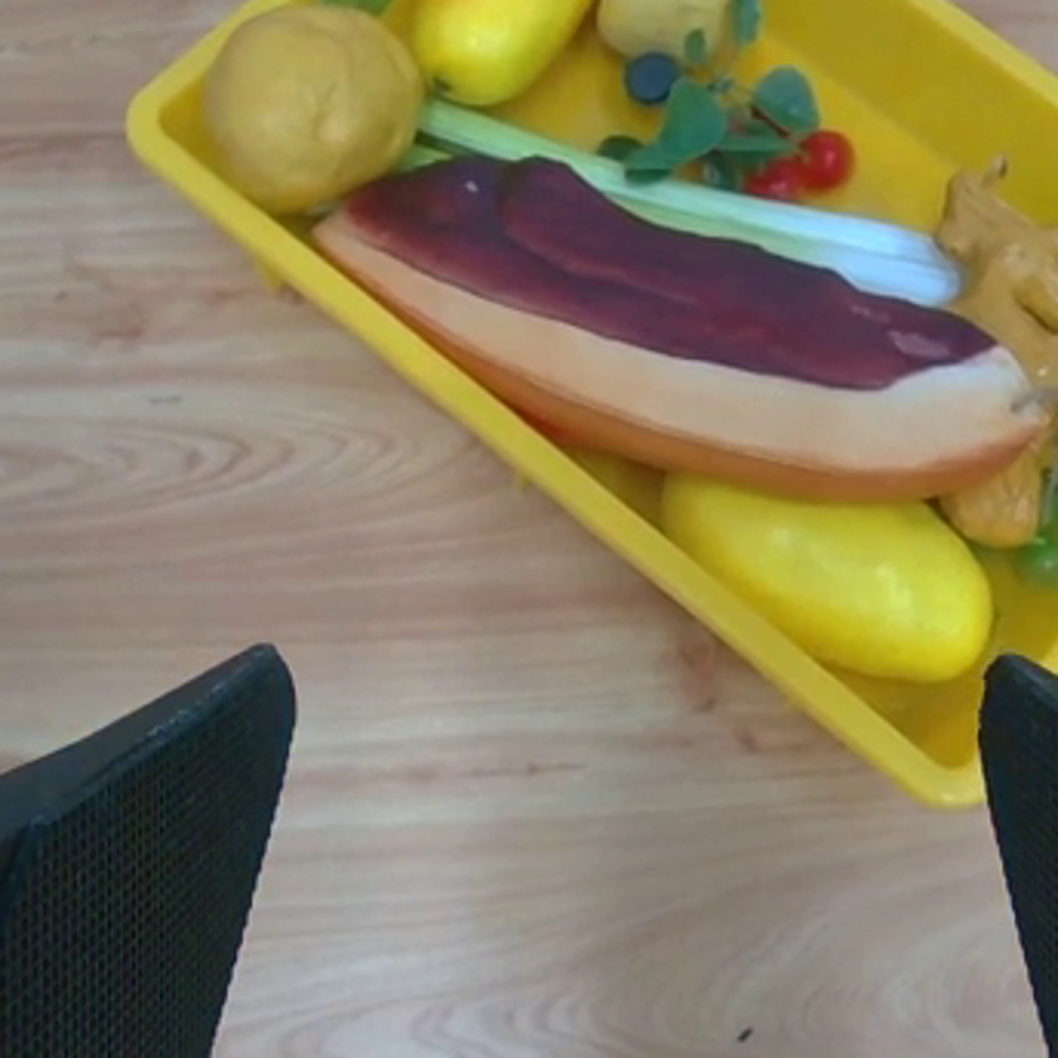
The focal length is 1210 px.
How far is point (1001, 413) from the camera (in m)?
0.380
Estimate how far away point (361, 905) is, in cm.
40.2
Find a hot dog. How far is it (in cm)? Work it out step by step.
Location: (678, 352)
Edges: (337, 213), (1001, 467)
Apparent size = sqrt((1001 - 337)^2 + (467 - 213)^2) = 711 px
Real size: about 24.2 cm
Depth = focal length * real size / apparent size = 1210 * 24.2 / 711 = 41.2 cm
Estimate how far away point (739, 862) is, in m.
0.414
